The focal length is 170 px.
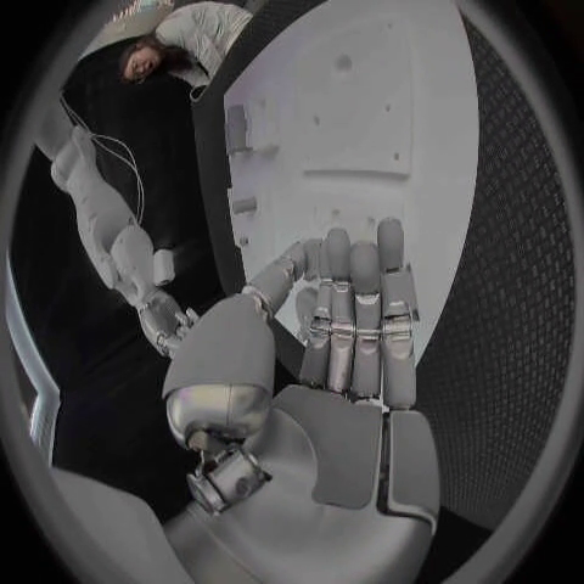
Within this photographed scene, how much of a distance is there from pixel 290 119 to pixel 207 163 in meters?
0.389

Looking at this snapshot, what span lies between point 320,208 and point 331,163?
0.040 metres

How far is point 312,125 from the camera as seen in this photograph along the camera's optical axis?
0.130 meters

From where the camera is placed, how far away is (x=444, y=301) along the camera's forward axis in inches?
4.10

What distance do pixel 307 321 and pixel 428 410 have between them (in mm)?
186

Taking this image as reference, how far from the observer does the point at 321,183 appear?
0.503 feet

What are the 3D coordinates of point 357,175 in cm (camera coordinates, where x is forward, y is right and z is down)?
(12.6, 5.3, -8.1)

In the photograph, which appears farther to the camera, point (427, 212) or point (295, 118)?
point (295, 118)

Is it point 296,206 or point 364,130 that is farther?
point 296,206

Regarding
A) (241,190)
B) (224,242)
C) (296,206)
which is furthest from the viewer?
(224,242)

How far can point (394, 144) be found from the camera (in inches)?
3.51

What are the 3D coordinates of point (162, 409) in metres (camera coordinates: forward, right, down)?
(0.577, -0.671, 0.476)

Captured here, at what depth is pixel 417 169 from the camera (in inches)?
3.50

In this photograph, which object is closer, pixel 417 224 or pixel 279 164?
pixel 417 224

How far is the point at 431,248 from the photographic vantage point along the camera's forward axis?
0.102 metres

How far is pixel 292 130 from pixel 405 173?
0.411 ft

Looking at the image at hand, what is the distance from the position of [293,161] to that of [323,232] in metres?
0.076

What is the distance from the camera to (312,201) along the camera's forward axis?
170 millimetres

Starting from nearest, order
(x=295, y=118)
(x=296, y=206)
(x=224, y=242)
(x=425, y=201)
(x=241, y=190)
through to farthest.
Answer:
(x=425, y=201) < (x=295, y=118) < (x=296, y=206) < (x=241, y=190) < (x=224, y=242)

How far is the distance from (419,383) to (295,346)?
240mm

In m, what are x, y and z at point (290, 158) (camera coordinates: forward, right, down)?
(0.170, -0.007, -0.124)

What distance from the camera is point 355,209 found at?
0.446 feet

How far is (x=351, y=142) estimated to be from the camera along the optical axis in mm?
112
